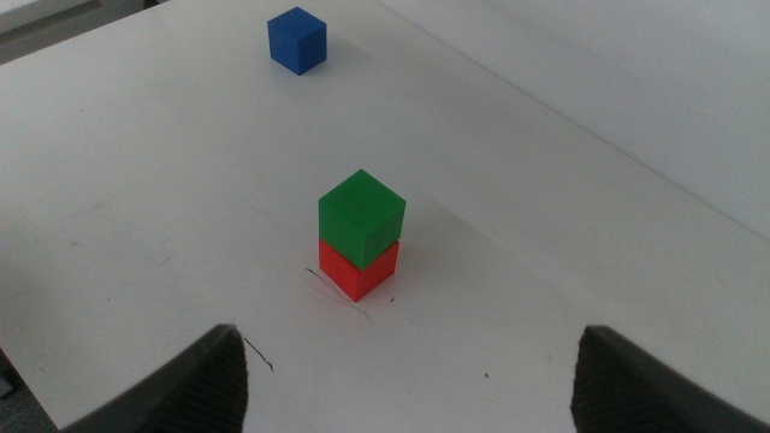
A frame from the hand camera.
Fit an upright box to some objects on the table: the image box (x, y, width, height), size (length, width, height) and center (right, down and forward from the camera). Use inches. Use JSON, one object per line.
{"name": "red cube", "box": [319, 238, 80, 64], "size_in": [2.7, 1.4, 1.7], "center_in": [-1.0, 2.0, 18.8]}

